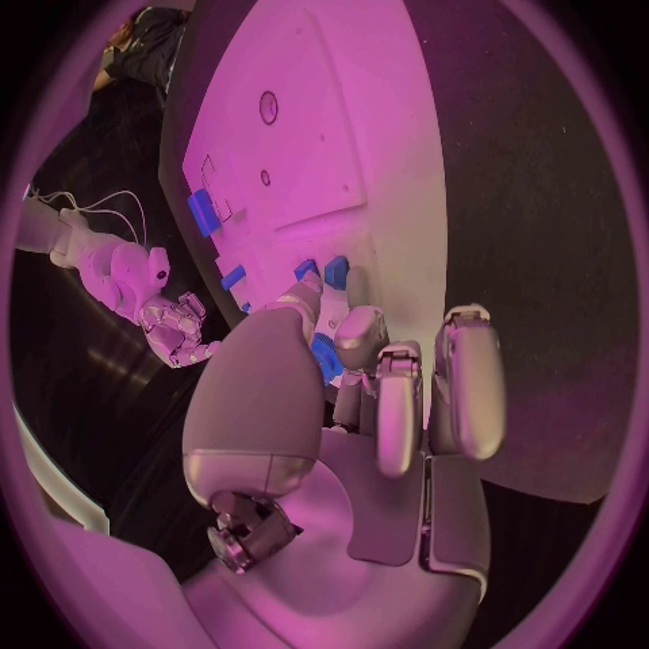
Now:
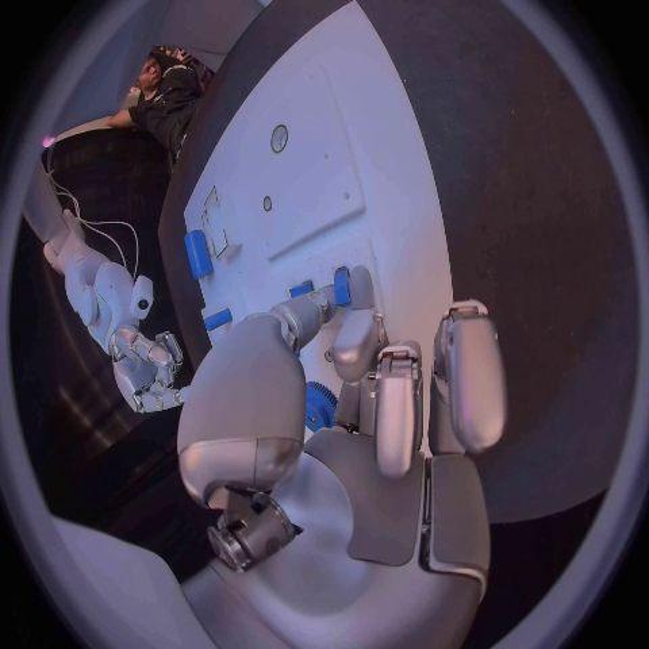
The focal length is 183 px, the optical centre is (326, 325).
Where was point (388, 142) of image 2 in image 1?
[394, 130]
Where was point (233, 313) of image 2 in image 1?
[246, 269]
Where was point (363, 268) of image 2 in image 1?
[362, 265]
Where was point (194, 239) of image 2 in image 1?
[197, 200]
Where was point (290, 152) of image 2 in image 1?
[282, 126]
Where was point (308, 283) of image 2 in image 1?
[312, 261]
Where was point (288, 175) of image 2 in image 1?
[283, 151]
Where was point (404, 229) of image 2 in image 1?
[404, 232]
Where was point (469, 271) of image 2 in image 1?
[465, 286]
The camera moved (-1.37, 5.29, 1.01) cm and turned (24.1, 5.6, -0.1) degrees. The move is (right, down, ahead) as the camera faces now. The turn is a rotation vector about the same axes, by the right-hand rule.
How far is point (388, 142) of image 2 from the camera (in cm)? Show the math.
Match in image 1: (394, 130)
Lens distortion: too large to triangulate
Depth ≈ 9.7 cm
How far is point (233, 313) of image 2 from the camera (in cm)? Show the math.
Match in image 1: (246, 269)
Lens distortion: too large to triangulate
Depth ≈ 24.6 cm
